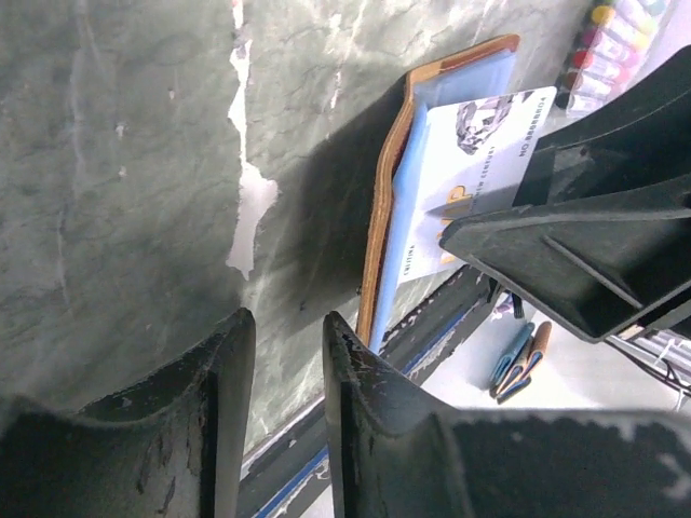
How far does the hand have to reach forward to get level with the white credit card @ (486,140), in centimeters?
~6.1 cm.

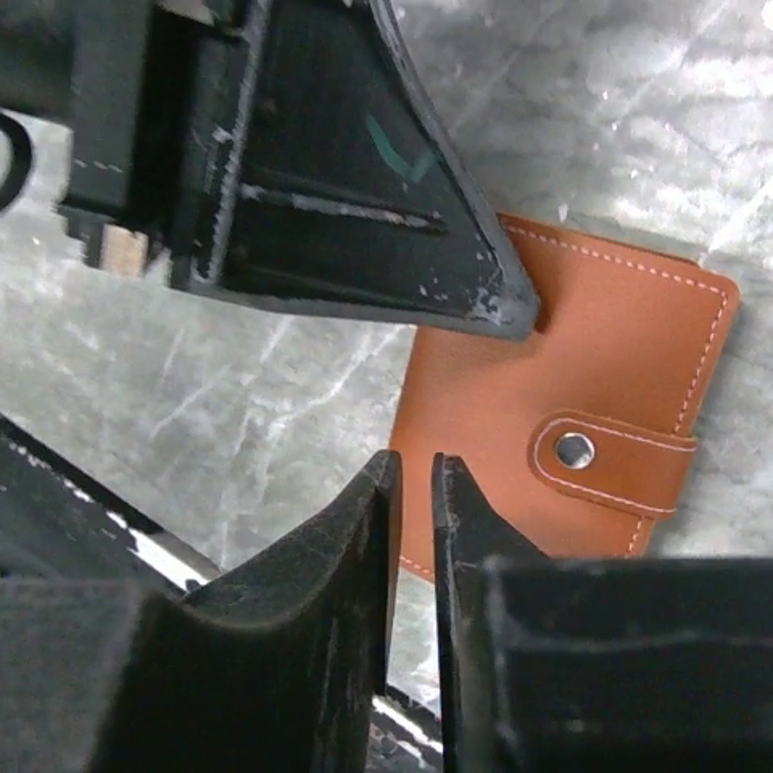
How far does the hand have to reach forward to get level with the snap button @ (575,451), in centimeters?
~2.3 cm.

